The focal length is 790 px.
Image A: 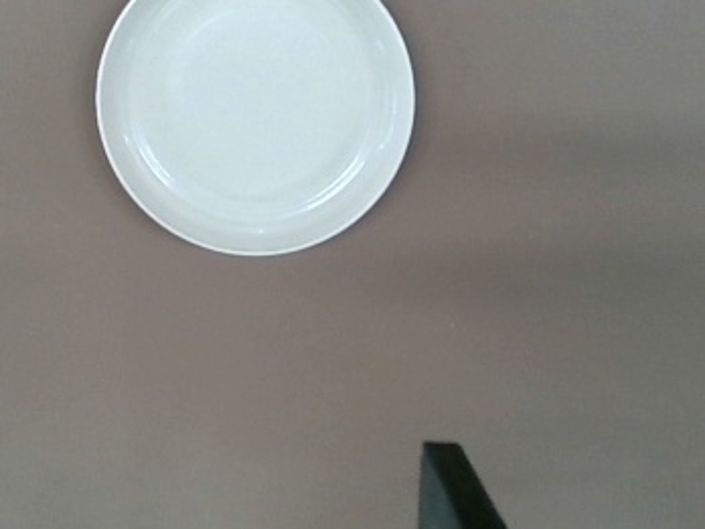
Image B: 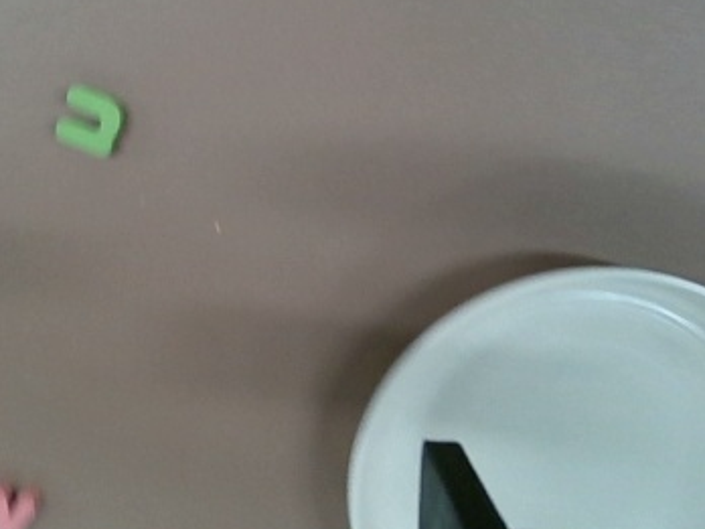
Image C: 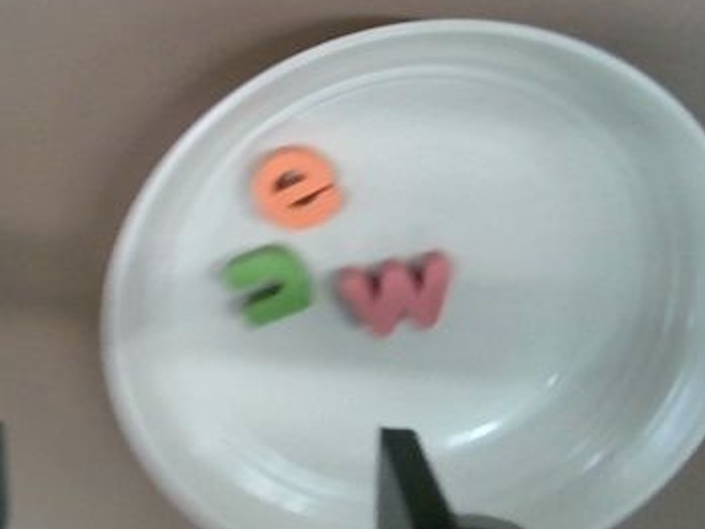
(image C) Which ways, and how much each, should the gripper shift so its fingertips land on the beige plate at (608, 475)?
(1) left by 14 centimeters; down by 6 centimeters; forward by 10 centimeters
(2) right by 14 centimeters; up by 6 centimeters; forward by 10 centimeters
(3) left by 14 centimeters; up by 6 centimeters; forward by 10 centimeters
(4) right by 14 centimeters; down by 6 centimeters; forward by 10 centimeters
(4) right by 14 centimeters; down by 6 centimeters; forward by 10 centimeters
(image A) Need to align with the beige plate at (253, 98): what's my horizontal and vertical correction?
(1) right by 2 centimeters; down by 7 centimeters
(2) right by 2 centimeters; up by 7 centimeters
(2) right by 2 centimeters; up by 7 centimeters
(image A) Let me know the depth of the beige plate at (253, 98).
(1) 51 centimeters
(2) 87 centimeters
(1) 51 centimeters
